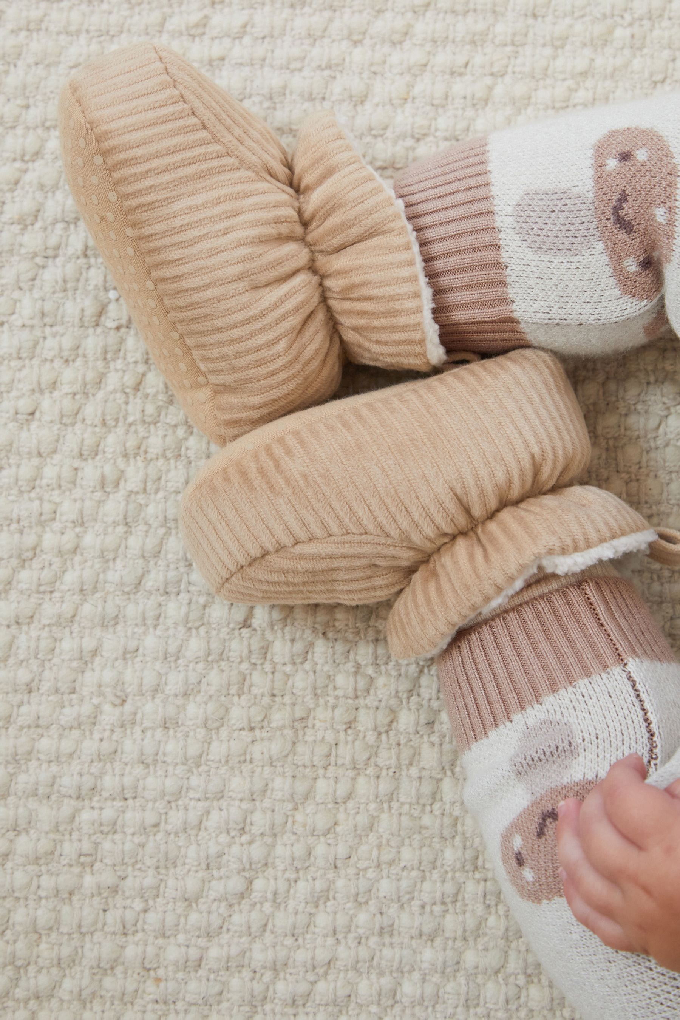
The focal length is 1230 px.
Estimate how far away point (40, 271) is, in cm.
36.7
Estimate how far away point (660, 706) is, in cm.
31.2
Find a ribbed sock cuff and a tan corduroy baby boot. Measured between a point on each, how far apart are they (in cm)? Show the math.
Ribbed sock cuff: at (462, 248), depth ≈ 32.5 cm
Tan corduroy baby boot: at (240, 242), depth ≈ 31.8 cm
Gap across the image ≈ 5.8 cm
Depth gap = 32.5 - 31.8 = 0.7 cm
Total distance = √(gap across the image² + depth gap²) = √(5.8² + 0.7²) = 5.8 cm
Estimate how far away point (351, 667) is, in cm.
36.3
